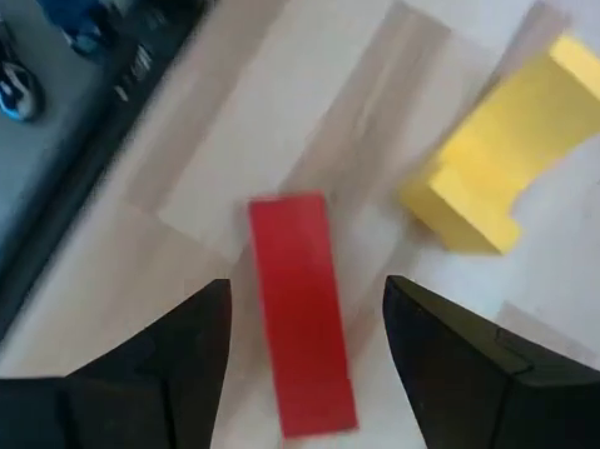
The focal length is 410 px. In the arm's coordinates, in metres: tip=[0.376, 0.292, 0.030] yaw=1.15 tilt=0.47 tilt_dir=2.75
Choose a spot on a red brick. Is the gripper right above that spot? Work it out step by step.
Red brick: at (301, 317)
Where the gripper would land: (304, 292)
Gap right in the picture ≈ -0.001 m
Gap up in the picture ≈ -0.007 m
Picture right, in the arm's axes = (cos(yaw), sin(yaw)) = (cos(1.15), sin(1.15)) = (0.408, 0.913)
Picture up, in the arm's axes = (-sin(yaw), cos(yaw)) = (-0.913, 0.408)
Move = gap right × picture right + gap up × picture up = -0.001 × (0.408, 0.913) + (-0.007) × (-0.913, 0.408) = (0.006, -0.004) m
New position = tip + move = (0.376, 0.292) + (0.006, -0.004) = (0.382, 0.288) m
Distance to move = √(0.006² + (-0.004)²) = 0.007 m
Lined up (within 0.02 m)? 0.007 < 0.02, so yes
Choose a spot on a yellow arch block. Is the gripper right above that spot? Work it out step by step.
Yellow arch block: at (515, 136)
Where the gripper would land: (304, 292)
Gap right in the picture ≈ 0.069 m
Gap up in the picture ≈ 0.049 m
Picture right, in the arm's axes = (cos(yaw), sin(yaw)) = (cos(1.15), sin(1.15)) = (0.408, 0.913)
Picture up, in the arm's axes = (-sin(yaw), cos(yaw)) = (-0.913, 0.408)
Move = gap right × picture right + gap up × picture up = 0.069 × (0.408, 0.913) + 0.049 × (-0.913, 0.408) = (-0.017, 0.083) m
New position = tip + move = (0.376, 0.292) + (-0.017, 0.083) = (0.359, 0.375) m
Distance to move = √((-0.017)² + 0.083²) = 0.085 m
Lined up (within 0.02 m)? 0.085 ≥ 0.02, so no
